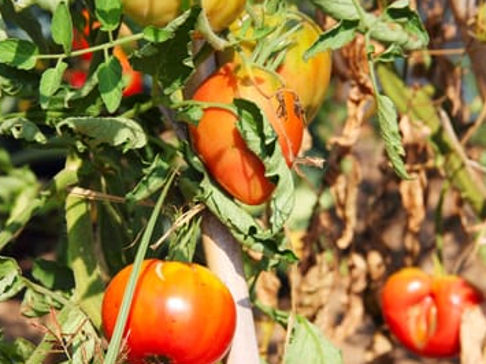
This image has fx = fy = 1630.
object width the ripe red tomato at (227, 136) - 6 cm
